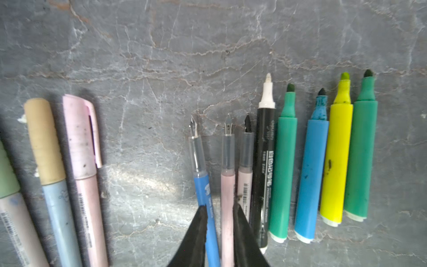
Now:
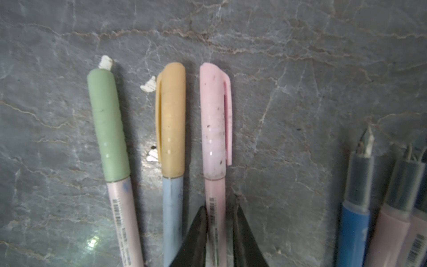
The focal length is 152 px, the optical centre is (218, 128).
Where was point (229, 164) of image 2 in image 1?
[100, 165]
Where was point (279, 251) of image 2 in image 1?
[158, 222]
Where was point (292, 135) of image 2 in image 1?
[146, 133]
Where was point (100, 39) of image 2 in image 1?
out of view
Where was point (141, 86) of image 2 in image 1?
[18, 119]
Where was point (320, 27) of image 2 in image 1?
[147, 55]
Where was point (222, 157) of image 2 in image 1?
[85, 161]
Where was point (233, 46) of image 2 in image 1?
[86, 78]
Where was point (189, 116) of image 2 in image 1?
[63, 134]
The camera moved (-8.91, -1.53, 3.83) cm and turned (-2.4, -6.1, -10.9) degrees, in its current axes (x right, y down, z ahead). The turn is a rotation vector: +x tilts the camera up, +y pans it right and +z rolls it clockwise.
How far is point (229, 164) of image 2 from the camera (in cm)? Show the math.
Same point in image 1: (100, 165)
Lens distortion: small
Corrected for the turn = (100, 165) rotated by (2.4, 6.1, 10.9) degrees = (121, 136)
Shift in x = 121 − 229 = -108 px
Pixels from centre = 121 − 218 = -97 px
Depth = (focal length × move right − pixels from centre × move ahead) ÷ shift = (152 × (-8.91) − (-97) × 3.83) ÷ (-108) = (-1354.32 − (-371.51)) ÷ (-108) = -982.81 ÷ (-108) = 9.1 cm
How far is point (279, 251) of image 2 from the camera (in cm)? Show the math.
Same point in image 1: (158, 222)
Lens distortion: small, but non-square pixels can throw off triangulation
Depth ≈ 9.9 cm
